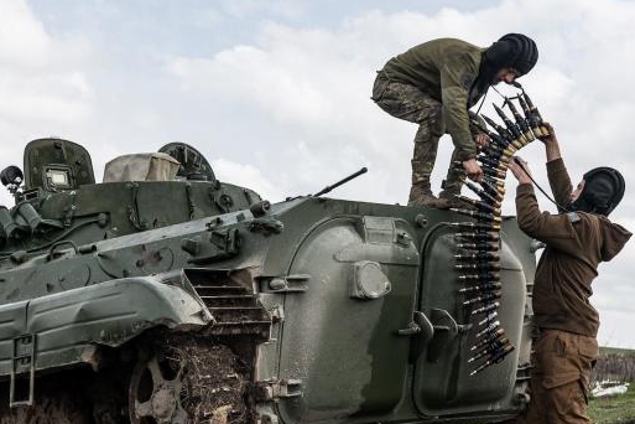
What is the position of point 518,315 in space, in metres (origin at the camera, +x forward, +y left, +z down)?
(10.01, -1.71, 0.88)

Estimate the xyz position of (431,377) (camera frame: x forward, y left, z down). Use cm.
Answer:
(936, -91, 133)

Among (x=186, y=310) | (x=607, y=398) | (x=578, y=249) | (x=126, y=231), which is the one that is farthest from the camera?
(x=607, y=398)

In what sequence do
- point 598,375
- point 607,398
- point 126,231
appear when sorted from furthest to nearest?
point 598,375, point 607,398, point 126,231

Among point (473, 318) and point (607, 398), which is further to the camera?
point (607, 398)

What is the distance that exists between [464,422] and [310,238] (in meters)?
2.64

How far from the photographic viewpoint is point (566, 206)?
31.1 ft

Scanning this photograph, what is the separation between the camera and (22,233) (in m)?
11.6

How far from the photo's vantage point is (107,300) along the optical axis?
25.7ft

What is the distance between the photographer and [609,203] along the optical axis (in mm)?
9238

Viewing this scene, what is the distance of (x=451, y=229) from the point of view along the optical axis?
9428 mm

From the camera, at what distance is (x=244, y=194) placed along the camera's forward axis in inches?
458

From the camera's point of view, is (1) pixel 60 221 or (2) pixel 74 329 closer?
(2) pixel 74 329

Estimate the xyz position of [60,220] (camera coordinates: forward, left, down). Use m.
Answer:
(11.26, 2.53, 0.08)

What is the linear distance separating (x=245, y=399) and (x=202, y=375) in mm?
663

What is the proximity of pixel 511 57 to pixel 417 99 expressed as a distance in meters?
0.91

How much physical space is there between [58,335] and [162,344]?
94 cm

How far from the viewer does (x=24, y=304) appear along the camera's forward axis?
28.6 ft

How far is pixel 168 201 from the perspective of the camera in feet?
35.8

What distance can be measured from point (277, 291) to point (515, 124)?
2486 millimetres

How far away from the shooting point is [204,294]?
25.9ft

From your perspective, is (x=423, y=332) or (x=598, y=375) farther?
(x=598, y=375)

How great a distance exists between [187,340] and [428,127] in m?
3.44
